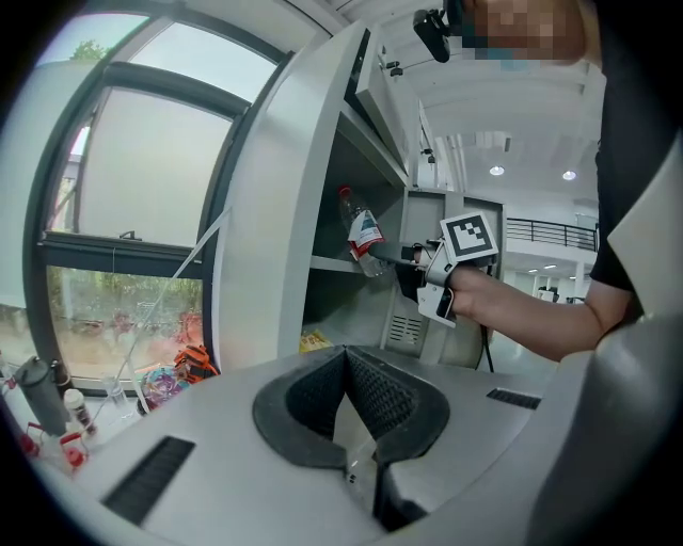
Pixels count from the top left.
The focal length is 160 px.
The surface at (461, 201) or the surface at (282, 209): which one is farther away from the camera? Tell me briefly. The surface at (461, 201) is the more distant one.
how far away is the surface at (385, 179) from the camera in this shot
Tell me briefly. It's about 390 mm away.
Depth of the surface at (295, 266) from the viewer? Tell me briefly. That's 166 mm.
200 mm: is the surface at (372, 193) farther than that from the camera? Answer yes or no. yes
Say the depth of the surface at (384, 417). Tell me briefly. I'd estimate 67 mm.
